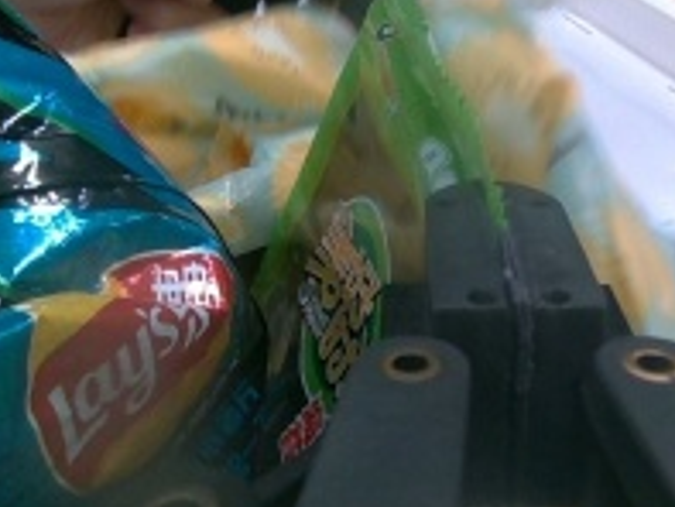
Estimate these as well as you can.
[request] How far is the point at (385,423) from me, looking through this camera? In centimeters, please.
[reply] 6.2 centimeters
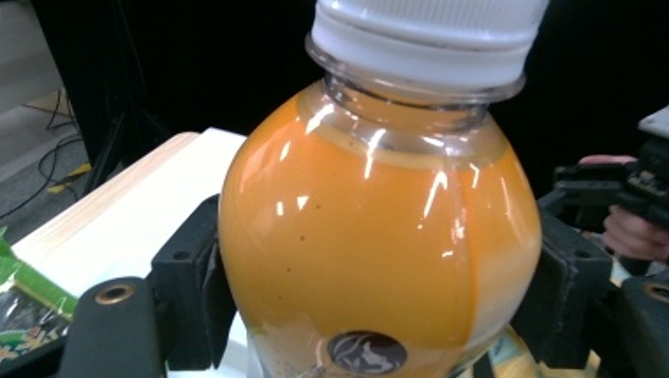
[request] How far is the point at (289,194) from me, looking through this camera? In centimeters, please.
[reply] 6.1 centimeters
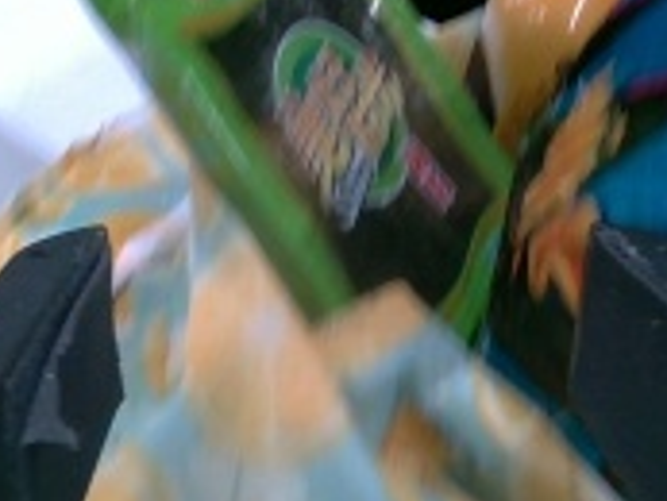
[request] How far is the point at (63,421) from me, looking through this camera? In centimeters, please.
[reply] 8.1 centimeters
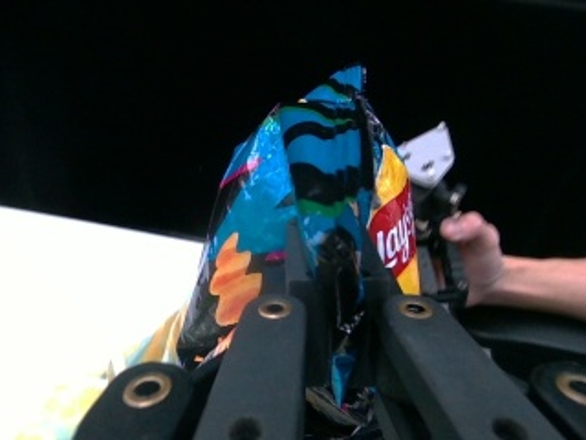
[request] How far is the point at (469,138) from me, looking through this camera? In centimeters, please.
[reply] 116.1 centimeters
